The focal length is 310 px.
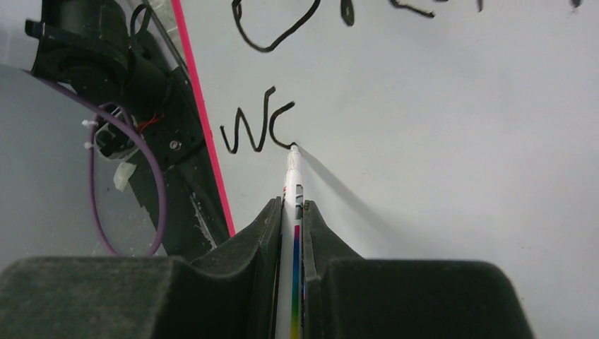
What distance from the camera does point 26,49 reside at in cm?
23.7

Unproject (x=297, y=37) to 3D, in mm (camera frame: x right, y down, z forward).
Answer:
(-4, -65, 153)

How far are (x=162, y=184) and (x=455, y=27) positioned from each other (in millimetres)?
276

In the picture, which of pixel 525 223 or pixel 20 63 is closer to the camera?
pixel 525 223

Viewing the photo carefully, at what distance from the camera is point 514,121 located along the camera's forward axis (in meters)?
0.14

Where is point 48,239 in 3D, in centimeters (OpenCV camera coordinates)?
(-32.7, 9.0, 38.6)

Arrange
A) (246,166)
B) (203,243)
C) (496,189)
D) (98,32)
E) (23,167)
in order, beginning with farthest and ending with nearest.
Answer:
(23,167) → (203,243) → (98,32) → (246,166) → (496,189)

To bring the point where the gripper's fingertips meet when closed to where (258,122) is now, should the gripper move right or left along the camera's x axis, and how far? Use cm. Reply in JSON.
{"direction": "left", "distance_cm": 2.3}

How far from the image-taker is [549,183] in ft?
0.47

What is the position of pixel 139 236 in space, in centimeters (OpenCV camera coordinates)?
(-19.0, 7.9, 35.0)

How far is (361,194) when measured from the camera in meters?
0.18

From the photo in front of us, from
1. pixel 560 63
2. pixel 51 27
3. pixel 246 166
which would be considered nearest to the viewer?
pixel 560 63

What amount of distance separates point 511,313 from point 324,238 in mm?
68

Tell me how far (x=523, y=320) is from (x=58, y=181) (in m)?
0.51

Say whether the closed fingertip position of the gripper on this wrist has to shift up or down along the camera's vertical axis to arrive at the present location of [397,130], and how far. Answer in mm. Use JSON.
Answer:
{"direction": "up", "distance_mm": 38}

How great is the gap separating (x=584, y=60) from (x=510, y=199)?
6.7 cm

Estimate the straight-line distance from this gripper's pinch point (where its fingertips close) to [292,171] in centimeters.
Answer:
1.9

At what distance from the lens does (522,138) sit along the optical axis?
0.14m

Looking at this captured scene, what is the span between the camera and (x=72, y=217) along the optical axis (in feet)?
1.25

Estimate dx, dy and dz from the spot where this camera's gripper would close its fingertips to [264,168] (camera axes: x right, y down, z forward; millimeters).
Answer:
(-21, -19, 54)

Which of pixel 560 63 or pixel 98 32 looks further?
pixel 98 32

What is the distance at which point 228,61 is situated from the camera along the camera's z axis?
0.560 ft

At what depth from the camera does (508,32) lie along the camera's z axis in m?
0.12

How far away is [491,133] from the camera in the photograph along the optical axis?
0.470ft

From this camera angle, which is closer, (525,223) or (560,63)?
(560,63)

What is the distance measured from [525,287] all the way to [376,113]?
0.13 metres

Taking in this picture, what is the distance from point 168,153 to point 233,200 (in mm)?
168
